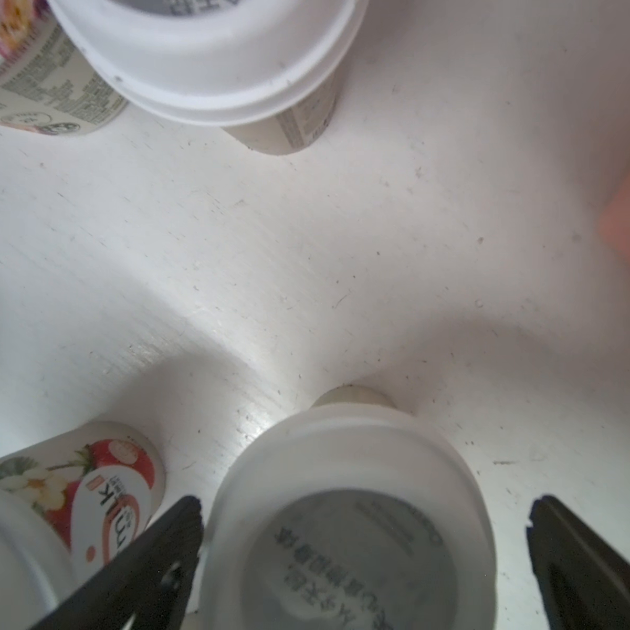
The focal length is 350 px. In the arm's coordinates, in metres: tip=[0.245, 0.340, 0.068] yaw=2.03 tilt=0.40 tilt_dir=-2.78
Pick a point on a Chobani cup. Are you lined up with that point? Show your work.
Chobani cup: pixel (232, 64)
Where the gripper would land: (360, 430)
Offset right in the image ≈ -0.026 m
Offset up in the image ≈ 0.098 m
Image right, in the arm's axes = (cos(yaw), sin(yaw)) = (cos(2.03), sin(2.03)) = (-0.443, 0.896)
Image up, in the arm's axes = (-sin(yaw), cos(yaw)) = (-0.896, -0.443)
Move = offset right × image right + offset up × image up = -0.026 × (-0.443, 0.896) + 0.098 × (-0.896, -0.443) = (-0.076, -0.067) m
New position = tip + move = (0.245, 0.340) + (-0.076, -0.067) = (0.169, 0.273) m
Distance to move = √((-0.076)² + (-0.067)²) = 0.101 m
Lined up (within 0.02 m)? 0.101 ≥ 0.02, so no
